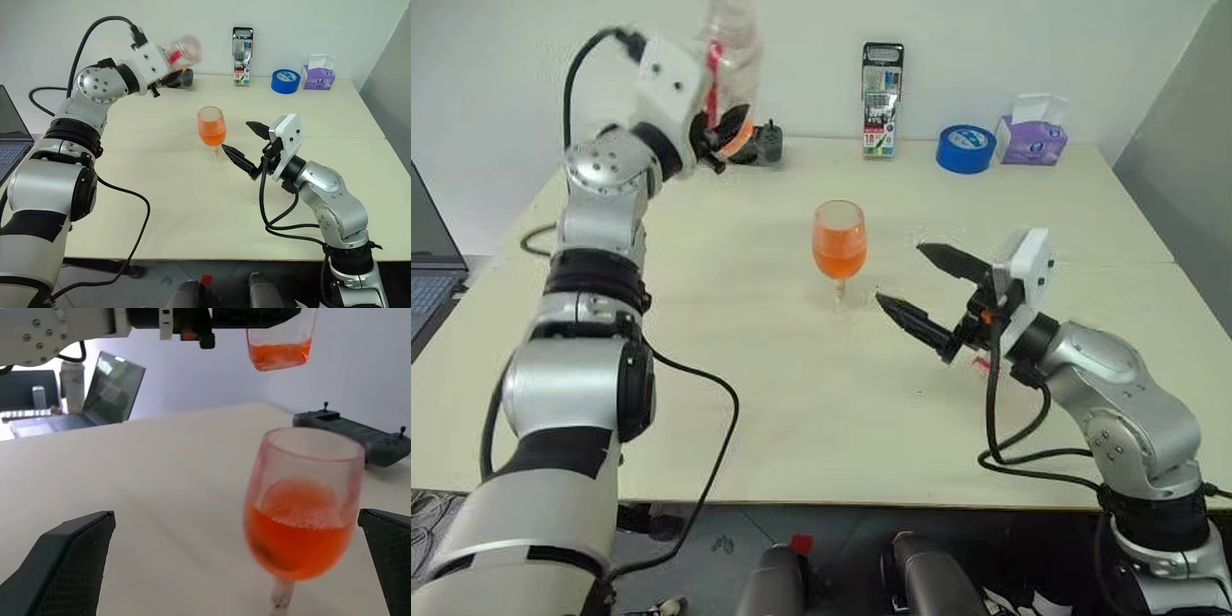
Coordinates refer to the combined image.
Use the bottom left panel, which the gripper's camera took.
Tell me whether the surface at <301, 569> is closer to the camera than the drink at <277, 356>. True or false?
True.

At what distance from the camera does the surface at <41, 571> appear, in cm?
It's 6.4 centimetres away.

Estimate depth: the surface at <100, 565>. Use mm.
Roughly 89 millimetres from the viewpoint.

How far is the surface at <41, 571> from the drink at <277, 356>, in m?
Best guess: 0.305 metres.

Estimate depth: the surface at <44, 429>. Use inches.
Somewhere near 38.2 inches.

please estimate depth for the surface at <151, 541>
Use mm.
Looks like 399 millimetres.

